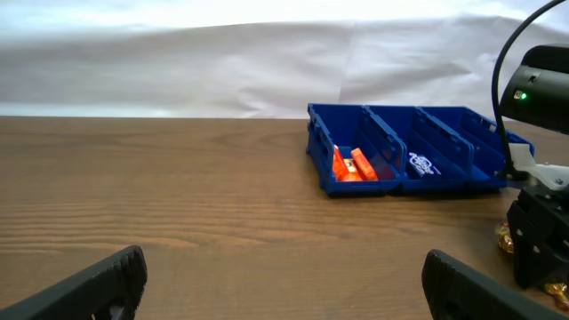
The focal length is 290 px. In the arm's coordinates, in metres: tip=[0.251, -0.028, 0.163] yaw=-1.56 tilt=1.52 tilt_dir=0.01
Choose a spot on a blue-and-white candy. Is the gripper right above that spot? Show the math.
Blue-and-white candy: at (422, 164)
Where the gripper would land: below the image
Error right in the image ≈ 0.210 m
Error up in the image ≈ 0.329 m
Image right, in the arm's axes = (cos(yaw), sin(yaw)) = (cos(-1.56), sin(-1.56)) = (0.011, -1.000)
Image up, in the arm's axes = (-sin(yaw), cos(yaw)) = (1.000, 0.011)
Move = error right × image right + error up × image up = 0.210 × (0.011, -1.000) + 0.329 × (1.000, 0.011) = (0.331, -0.206) m
Target = tip + move = (0.251, -0.028) + (0.331, -0.206) = (0.582, -0.234) m
Length of the move = √(0.331² + (-0.206)²) = 0.390 m
Lined up (within 0.02 m)? 0.390 ≥ 0.02, so no
